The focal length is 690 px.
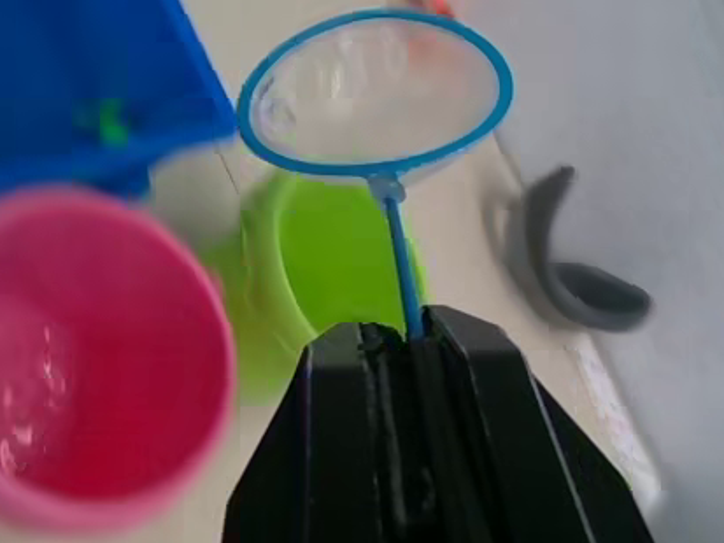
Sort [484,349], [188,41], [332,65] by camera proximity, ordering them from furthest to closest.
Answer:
[188,41]
[332,65]
[484,349]

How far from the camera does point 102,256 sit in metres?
0.25

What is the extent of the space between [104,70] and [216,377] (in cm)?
18.5

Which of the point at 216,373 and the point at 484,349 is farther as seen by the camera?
the point at 216,373

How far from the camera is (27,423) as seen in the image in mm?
257

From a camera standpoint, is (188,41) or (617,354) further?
(617,354)

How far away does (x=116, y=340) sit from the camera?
27.2 centimetres

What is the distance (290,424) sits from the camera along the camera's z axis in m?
0.07

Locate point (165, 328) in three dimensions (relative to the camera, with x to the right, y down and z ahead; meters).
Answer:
(-0.077, 0.022, 0.267)

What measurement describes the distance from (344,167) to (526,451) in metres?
0.12

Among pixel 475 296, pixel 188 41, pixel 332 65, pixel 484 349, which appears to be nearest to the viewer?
pixel 484 349

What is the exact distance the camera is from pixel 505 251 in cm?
62.3

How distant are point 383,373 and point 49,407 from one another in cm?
22.8

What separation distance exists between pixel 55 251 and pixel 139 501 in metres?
0.09

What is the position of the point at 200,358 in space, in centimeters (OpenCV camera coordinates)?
(-6.2, 3.3, 26.1)

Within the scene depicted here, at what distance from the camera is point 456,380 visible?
0.07 metres

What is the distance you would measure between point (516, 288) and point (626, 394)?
20.0cm

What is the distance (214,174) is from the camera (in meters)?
0.37

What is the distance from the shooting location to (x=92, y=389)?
27.1 centimetres

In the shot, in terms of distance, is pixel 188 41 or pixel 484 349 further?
pixel 188 41

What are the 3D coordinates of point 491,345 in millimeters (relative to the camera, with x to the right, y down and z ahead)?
(14, 8, 76)

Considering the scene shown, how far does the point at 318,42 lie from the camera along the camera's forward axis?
211 mm
